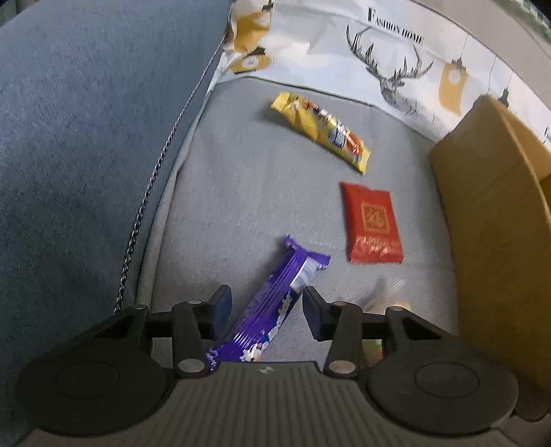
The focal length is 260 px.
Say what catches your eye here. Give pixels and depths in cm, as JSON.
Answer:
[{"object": "grey seat cushion", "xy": [241, 193], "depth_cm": 21.4}, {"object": "blue armrest", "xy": [86, 138], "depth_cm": 8.2}, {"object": "purple candy bar", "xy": [272, 309], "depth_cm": 15.3}]

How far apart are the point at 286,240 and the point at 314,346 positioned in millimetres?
83

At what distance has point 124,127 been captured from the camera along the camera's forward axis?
0.356ft

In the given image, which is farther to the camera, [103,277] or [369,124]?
[369,124]

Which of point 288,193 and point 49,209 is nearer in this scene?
point 49,209

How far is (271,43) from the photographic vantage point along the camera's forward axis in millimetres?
324

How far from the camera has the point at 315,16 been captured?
0.30m

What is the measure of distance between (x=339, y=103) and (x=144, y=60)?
0.24 meters

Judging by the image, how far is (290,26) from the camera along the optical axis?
12.63 inches

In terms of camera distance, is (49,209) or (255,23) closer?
(49,209)

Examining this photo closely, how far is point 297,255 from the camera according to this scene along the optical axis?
0.17 meters

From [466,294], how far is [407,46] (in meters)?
0.42

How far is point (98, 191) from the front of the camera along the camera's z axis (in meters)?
0.10

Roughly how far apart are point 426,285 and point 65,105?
28.8 cm

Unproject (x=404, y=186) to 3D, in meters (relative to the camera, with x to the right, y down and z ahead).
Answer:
(0.149, -0.048, 0.251)

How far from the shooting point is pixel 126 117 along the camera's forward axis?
4.24 inches

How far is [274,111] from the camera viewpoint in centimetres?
26.2

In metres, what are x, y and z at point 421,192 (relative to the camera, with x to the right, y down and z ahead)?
(0.175, -0.044, 0.254)
